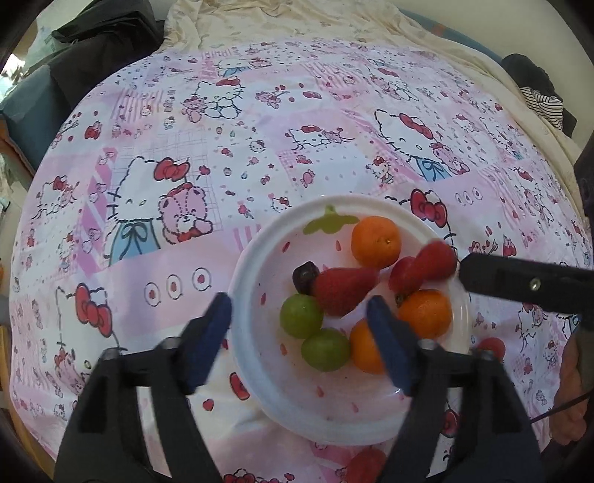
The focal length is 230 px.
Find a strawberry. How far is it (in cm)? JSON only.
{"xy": [339, 289], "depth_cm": 12.3}
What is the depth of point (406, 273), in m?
0.167
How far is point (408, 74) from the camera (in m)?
0.394
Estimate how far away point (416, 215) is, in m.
0.206
